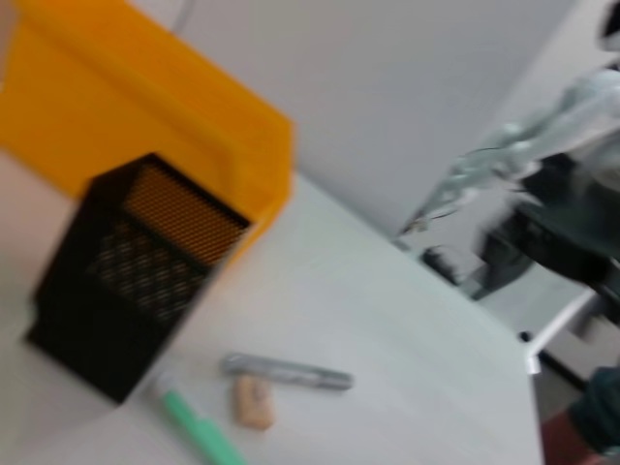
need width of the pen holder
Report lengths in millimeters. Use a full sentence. The physical width of the pen holder comes out to 70 millimeters.
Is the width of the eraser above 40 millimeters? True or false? false
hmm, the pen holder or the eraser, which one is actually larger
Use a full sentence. In actual size, the bigger of the eraser and the pen holder is the pen holder.
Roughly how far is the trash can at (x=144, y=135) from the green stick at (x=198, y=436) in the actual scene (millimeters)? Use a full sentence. The Euclidean distance from the trash can to the green stick measures 203 millimeters.
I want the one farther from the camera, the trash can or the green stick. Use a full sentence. Depth comparison of the trash can and the green stick: the farther is the trash can.
